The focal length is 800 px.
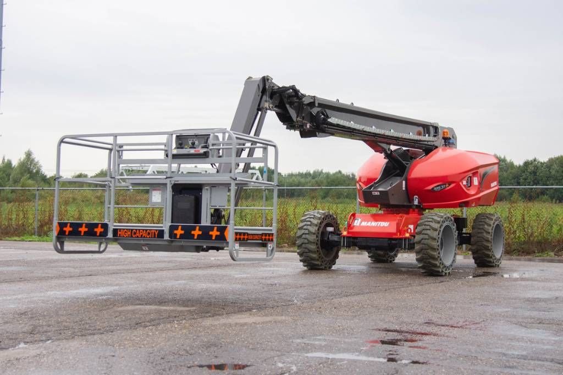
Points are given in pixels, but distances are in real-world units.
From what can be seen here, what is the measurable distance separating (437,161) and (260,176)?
20.5 feet

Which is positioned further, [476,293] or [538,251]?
[538,251]

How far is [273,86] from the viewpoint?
42.5 ft

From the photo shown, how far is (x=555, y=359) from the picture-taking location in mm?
6520

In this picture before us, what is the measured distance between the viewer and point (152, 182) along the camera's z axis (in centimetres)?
1030

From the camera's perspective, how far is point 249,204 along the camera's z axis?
24625mm

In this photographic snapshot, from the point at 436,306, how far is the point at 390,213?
21.4 feet

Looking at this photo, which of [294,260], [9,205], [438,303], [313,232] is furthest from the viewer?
[9,205]

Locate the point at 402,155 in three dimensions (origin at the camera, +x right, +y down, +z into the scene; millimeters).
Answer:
(2500, -666, 16656)

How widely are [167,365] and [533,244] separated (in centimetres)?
1597

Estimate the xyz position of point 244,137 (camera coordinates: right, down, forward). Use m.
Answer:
(-0.45, -0.61, 9.89)

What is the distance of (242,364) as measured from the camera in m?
6.27

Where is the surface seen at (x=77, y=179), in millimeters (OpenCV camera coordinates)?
(-2749, -107, 10820)

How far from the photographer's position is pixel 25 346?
22.7ft

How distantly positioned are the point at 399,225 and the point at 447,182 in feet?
5.00

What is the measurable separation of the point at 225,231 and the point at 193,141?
146cm

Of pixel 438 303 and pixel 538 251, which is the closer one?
pixel 438 303

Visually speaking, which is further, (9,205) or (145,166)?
(9,205)

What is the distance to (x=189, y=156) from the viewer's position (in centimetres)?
1030

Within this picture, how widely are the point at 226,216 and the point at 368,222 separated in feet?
16.6

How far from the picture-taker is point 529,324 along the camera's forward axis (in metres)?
8.38

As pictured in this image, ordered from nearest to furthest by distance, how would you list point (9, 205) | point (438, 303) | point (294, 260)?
point (438, 303), point (294, 260), point (9, 205)

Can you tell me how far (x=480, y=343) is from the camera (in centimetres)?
725
